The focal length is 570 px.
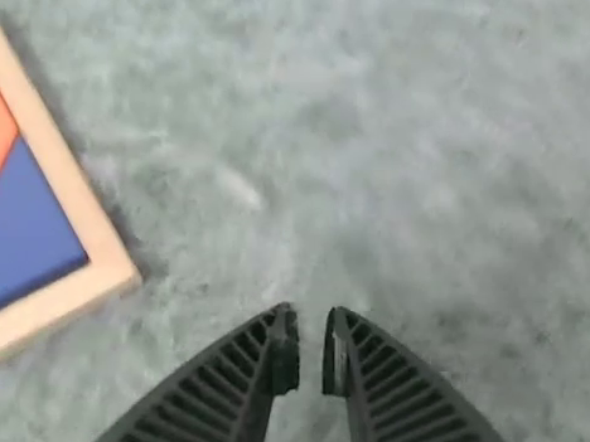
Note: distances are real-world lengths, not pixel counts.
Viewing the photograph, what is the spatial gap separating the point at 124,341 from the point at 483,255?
117 mm

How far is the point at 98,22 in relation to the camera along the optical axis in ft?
0.729

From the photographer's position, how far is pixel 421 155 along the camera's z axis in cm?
19.8

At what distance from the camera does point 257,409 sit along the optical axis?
0.350 ft

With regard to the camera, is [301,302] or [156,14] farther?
[156,14]

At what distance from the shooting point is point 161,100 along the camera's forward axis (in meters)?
0.208

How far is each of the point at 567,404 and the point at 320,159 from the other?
11.2cm

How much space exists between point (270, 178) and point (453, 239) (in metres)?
0.065

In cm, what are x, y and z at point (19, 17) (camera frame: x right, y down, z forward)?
(-10.2, -7.6, 22.3)

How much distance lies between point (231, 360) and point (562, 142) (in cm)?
15.0

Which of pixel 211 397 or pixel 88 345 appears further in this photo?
pixel 88 345

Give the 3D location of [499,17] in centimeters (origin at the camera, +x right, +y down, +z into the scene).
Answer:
(8.1, -8.1, 22.2)

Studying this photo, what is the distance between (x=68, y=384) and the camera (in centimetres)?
17.1

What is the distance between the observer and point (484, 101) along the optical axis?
0.207m

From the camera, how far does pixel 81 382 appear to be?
0.172 meters

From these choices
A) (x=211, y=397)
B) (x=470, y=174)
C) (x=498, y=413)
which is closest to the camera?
(x=211, y=397)

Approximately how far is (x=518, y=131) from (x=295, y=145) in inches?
3.20

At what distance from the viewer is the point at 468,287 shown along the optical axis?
7.09 inches

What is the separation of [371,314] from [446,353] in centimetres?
2.6

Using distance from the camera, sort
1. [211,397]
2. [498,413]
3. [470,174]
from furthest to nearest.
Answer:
[470,174], [498,413], [211,397]

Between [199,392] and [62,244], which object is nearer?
[199,392]

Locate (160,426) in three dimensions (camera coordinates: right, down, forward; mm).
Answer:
(-21, 32, 91)

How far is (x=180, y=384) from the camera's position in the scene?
0.336 ft
